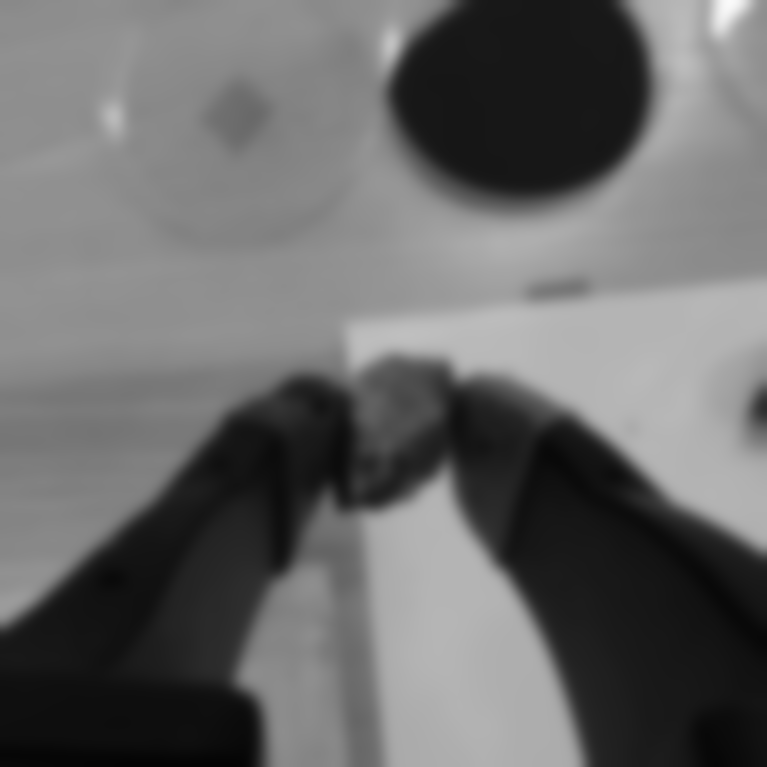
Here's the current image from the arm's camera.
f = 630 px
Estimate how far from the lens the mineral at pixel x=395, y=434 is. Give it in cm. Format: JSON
{"value_cm": 12.7}

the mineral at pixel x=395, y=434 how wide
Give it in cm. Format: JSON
{"value_cm": 2.2}

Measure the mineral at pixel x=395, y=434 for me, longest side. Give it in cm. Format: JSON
{"value_cm": 3.2}

